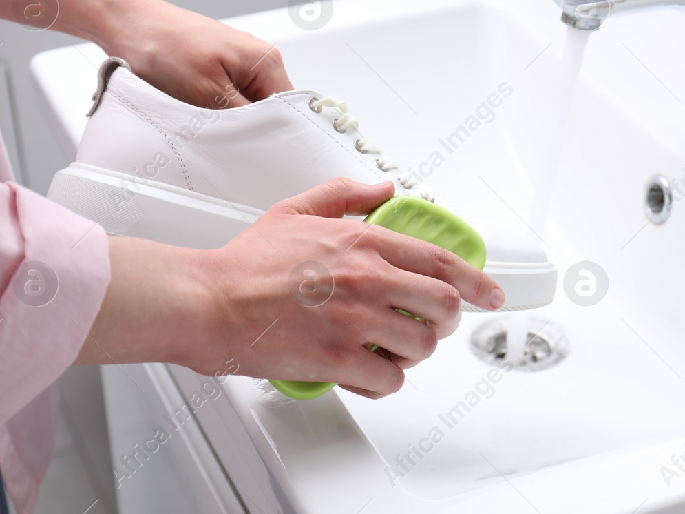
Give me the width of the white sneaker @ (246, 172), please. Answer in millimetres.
~81 millimetres
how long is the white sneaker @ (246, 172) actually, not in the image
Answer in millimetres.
~262 millimetres
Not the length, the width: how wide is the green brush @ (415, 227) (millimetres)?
~64 millimetres
